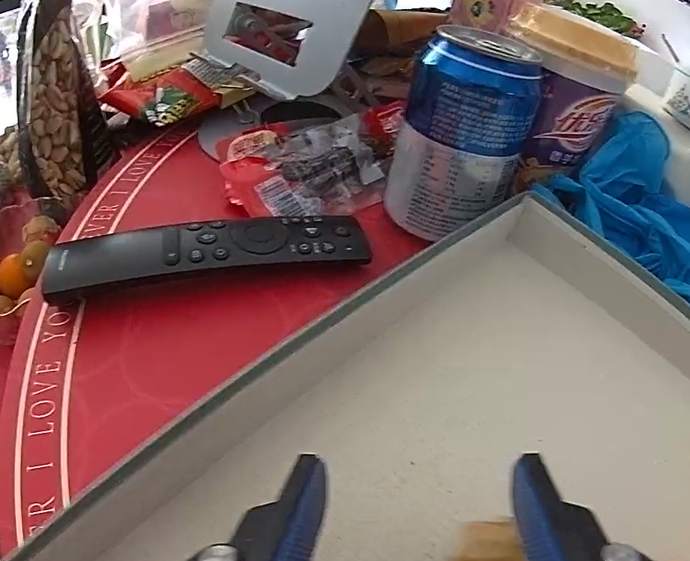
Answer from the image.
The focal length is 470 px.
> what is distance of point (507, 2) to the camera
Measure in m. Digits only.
0.239
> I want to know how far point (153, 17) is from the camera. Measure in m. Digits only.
0.338
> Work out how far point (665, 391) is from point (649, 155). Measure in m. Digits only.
0.142
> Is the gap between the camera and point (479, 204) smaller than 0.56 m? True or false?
True
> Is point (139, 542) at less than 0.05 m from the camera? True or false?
False
